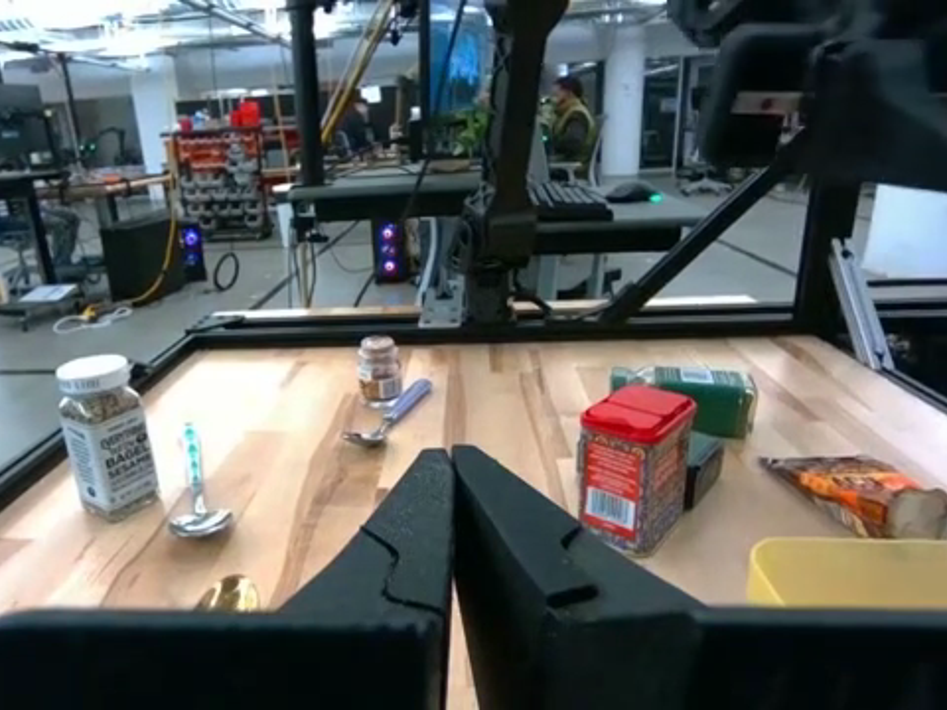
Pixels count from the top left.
Query: Seen from the camera, does reaching the metal spoon located at 367,440 from its right put the hand between the small spice jar located at 99,407 and the metal spoon located at 367,440?
Result: No
Query: With the camera looking straight north, which compass direction, east or west, leads from the metal spoon located at 367,440 toward the small spice jar located at 99,407?
Result: West
